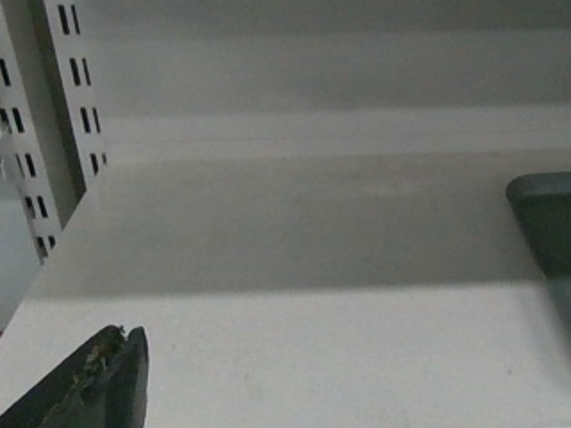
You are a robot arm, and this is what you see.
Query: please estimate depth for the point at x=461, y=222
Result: Approximately 59.5 centimetres.
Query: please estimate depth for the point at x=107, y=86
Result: Approximately 67.1 centimetres.
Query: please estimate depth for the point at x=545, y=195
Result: Approximately 60.0 centimetres.
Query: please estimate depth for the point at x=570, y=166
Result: Approximately 65.2 centimetres.
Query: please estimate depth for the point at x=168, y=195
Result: Approximately 67.8 centimetres.
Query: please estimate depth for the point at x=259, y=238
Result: Approximately 60.3 centimetres.
